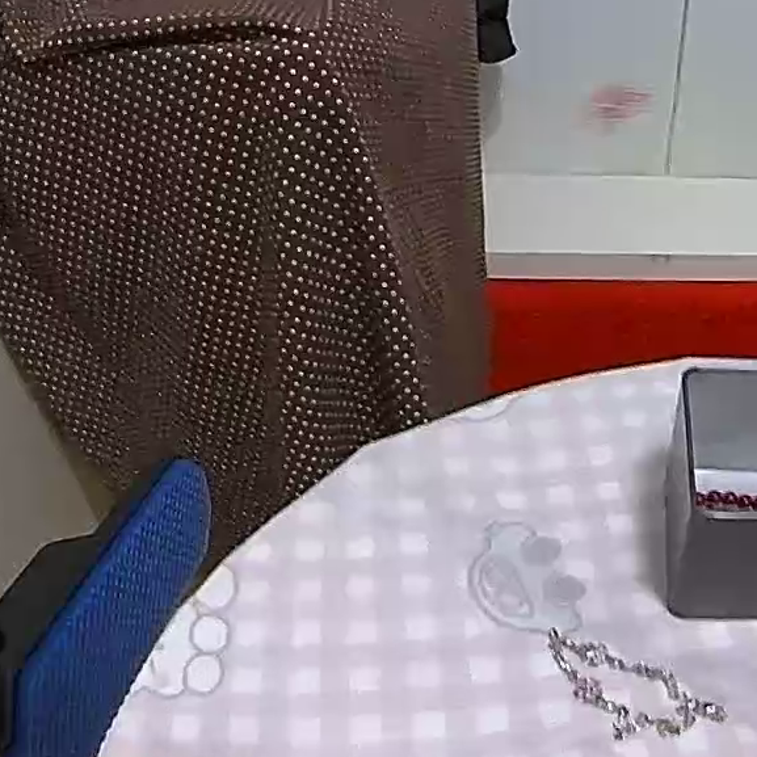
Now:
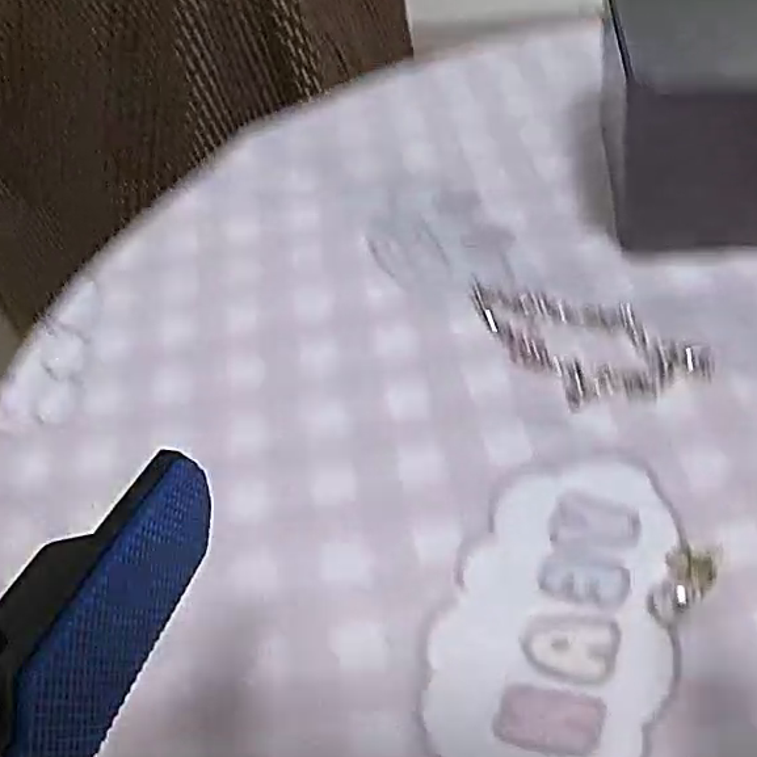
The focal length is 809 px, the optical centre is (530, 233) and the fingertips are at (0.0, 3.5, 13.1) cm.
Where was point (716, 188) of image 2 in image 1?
[750, 563]
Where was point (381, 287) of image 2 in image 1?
[476, 621]
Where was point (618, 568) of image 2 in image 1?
out of view
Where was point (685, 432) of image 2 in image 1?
out of view
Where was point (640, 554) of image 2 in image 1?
out of view
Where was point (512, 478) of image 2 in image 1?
out of view
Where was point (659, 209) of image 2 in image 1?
[703, 580]
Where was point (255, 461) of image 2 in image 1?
[373, 752]
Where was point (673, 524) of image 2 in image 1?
out of view
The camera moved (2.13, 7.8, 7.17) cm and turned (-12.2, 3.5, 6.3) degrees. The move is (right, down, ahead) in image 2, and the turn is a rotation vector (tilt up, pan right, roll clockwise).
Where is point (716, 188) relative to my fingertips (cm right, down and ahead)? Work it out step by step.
Same point in image 1: (750, 563)
Lens distortion: too large to triangulate
Estimated depth ≈ 25.0 cm
Right of the camera ≈ 5.9 cm
Down from the camera ≈ -1.4 cm
Offset = (right, down, depth) - fingertips = (5.9, -1.4, 25.0) - (0.0, 3.5, 13.1) = (5.9, -4.9, 11.9) cm
Between the fingers? no
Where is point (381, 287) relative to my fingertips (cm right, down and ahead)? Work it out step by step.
Same point in image 1: (476, 621)
Lens distortion: too large to triangulate
Estimated depth ≈ 26.2 cm
Right of the camera = (x - centre x) × depth / focal length = (381 - 530) × 26.2 / 809 = -4.8 cm
Down from the camera = (y - centre y) × depth / focal length = (287 - 233) × 26.2 / 809 = 1.7 cm
Offset = (right, down, depth) - fingertips = (-4.8, 1.7, 26.2) - (0.0, 3.5, 13.1) = (-4.8, -1.8, 13.1) cm
Between the fingers? no
